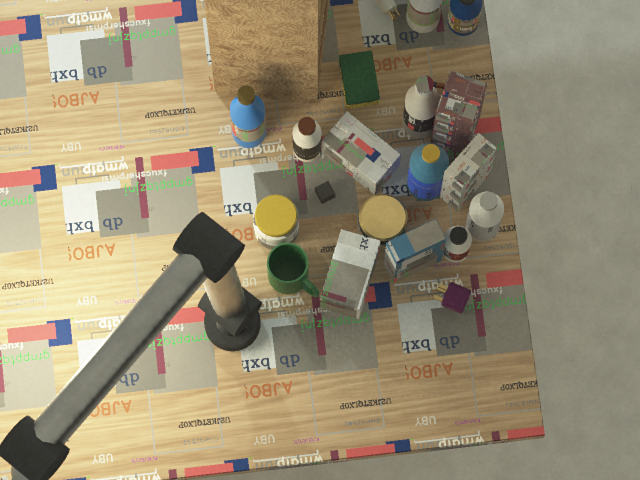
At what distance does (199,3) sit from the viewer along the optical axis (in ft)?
15.765

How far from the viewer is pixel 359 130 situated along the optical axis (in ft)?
15.314

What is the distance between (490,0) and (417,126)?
95.6 cm

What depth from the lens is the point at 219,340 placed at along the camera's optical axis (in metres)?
4.626

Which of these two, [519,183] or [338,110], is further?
[519,183]

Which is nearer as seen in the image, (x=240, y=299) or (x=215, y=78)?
(x=240, y=299)

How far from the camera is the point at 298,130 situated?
4.618m

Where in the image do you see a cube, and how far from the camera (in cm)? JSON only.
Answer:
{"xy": [325, 192], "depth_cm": 469.7}

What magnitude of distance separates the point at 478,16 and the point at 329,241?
18.62 inches

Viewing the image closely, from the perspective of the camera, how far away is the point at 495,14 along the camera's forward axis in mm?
5559

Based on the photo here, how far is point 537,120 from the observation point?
5506 millimetres

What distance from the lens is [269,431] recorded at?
4.625m

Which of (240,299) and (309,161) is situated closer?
(240,299)

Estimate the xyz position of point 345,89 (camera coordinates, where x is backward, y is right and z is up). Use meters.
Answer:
(-4.737, 0.045, 0.264)

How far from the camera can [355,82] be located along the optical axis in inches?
186.61

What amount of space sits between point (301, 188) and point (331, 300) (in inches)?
9.32

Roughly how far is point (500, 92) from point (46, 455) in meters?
1.829

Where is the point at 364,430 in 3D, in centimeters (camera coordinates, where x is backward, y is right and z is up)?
(-462.6, 7.6, -32.7)
